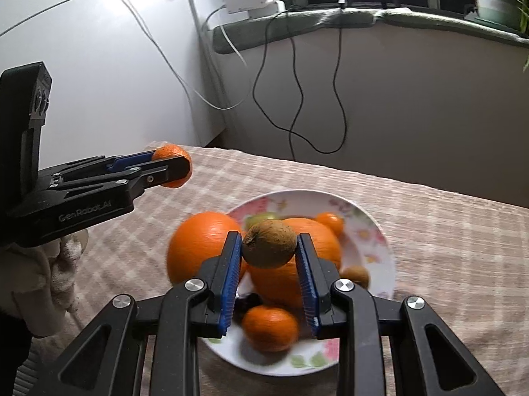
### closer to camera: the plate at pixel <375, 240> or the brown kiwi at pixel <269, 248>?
The brown kiwi.

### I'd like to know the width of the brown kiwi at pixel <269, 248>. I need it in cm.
2.6 centimeters.

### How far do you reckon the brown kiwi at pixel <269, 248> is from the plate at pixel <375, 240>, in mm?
125 millimeters.

